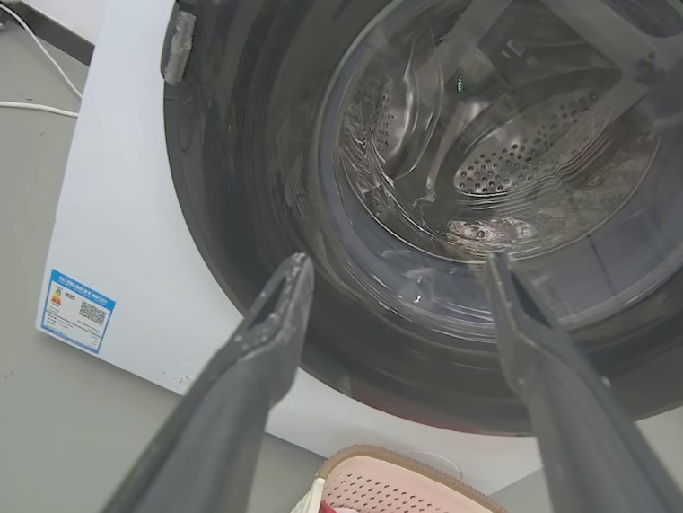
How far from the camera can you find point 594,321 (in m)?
0.364

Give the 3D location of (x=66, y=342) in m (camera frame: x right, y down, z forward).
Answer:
(-0.325, 0.103, 0.579)

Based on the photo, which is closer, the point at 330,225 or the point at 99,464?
the point at 330,225

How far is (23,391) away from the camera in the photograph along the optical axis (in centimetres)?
55.3

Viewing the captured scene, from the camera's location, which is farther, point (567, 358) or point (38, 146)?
point (38, 146)

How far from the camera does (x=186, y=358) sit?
544mm

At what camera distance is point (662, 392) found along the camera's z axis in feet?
1.154

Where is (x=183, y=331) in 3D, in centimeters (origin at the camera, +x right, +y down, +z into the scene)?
(-17.0, 8.2, 51.6)

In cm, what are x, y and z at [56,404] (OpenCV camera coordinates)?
(-32.4, 17.0, 55.7)

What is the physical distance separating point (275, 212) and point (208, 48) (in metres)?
0.128

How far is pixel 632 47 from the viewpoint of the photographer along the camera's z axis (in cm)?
26.2

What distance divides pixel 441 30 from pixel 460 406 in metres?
0.331

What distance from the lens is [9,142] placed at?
783 mm

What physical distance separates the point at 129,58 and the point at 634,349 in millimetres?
466

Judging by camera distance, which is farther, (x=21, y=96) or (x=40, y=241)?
(x=21, y=96)

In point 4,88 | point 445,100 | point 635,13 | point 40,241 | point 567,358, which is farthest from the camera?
point 4,88

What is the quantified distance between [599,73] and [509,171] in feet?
0.356

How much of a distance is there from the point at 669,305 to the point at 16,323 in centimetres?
71.7

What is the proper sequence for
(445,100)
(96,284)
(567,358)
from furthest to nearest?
(96,284)
(445,100)
(567,358)

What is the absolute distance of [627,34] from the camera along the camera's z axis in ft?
0.842

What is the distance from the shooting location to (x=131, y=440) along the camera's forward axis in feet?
1.839

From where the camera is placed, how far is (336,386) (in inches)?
17.52

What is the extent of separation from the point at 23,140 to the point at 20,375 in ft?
1.444
